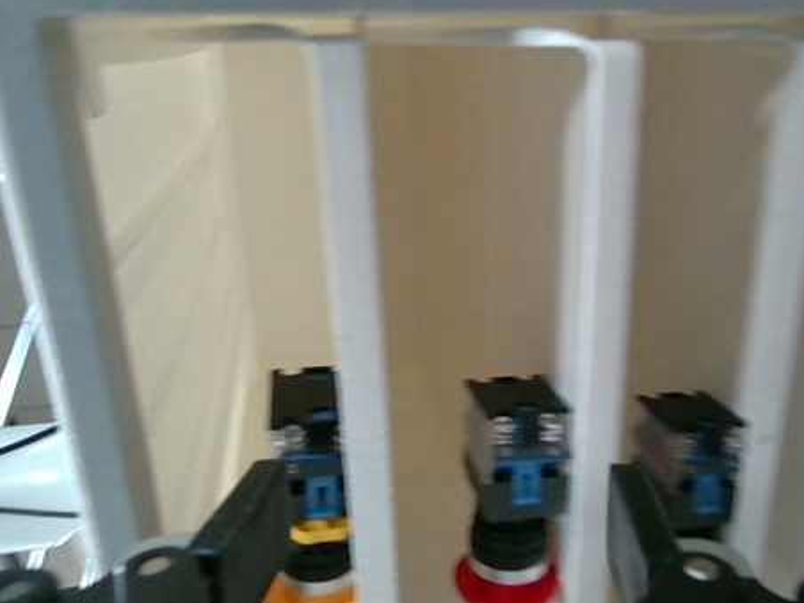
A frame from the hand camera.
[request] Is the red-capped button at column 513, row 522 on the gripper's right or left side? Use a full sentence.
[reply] Aligning the TCP with the red-capped button at column 513, row 522 requires a shift to the right.
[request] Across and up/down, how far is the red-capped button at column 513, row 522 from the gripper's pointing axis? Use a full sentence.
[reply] To line the gripper up with the red-capped button at column 513, row 522 in its own frame, it should move 1.8 cm to the right and 3.8 cm down.
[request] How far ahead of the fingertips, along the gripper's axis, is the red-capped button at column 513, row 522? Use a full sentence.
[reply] The approach depth from the fingertips to the red-capped button at column 513, row 522 is about 7.2 cm.
